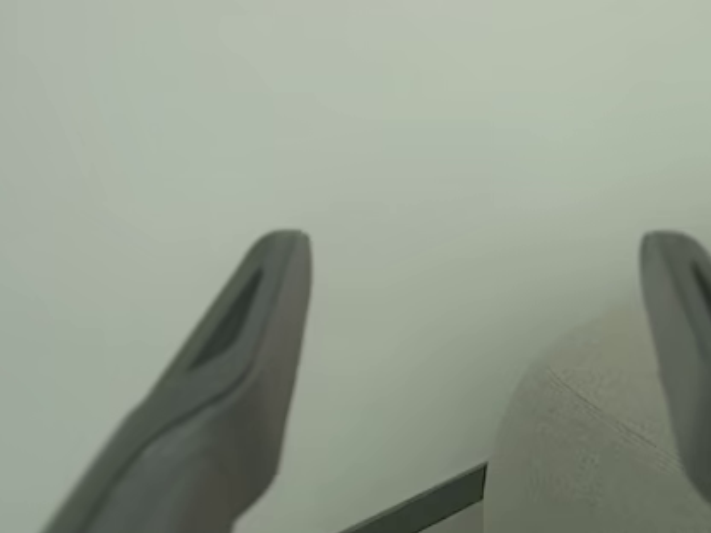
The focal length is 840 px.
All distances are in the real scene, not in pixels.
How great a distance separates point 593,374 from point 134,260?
38.6cm

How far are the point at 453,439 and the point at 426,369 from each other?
11.0 cm

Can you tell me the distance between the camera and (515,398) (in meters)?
0.675

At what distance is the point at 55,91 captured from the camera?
65.2 centimetres

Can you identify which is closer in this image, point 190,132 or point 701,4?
point 190,132

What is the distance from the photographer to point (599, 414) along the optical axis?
0.580 m

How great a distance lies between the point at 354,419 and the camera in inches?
34.86

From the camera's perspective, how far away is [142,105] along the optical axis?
2.238ft

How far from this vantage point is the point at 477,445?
0.980 meters

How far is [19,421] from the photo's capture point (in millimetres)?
729

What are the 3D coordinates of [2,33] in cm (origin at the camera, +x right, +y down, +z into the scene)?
(-24.9, -16.8, 62.3)

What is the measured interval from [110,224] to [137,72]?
12.5 cm

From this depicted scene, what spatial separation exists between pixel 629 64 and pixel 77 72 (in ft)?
1.885

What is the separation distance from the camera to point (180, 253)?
2.426 feet

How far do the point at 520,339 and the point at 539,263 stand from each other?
0.092 meters

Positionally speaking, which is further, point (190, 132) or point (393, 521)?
point (393, 521)

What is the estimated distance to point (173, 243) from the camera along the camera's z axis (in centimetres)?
73.3

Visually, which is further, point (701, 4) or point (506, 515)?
point (701, 4)

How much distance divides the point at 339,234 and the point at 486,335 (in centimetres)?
23.7

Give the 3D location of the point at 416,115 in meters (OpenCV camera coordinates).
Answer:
(0.059, -0.145, 0.794)

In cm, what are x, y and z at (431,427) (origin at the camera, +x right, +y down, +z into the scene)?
(8.7, 18.1, 94.2)
